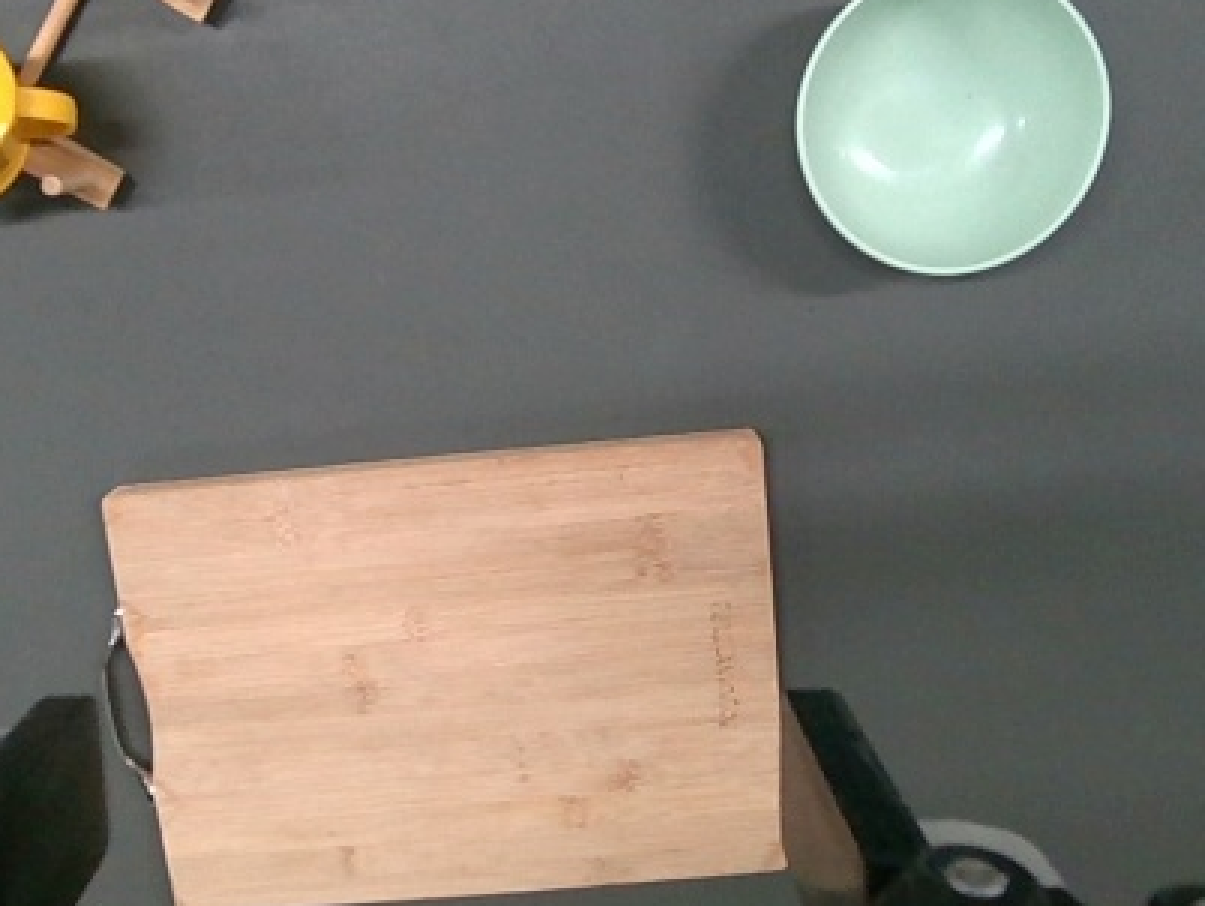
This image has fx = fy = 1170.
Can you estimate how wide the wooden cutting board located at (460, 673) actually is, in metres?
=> 0.324 m
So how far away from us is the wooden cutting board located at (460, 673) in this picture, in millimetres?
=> 593 mm
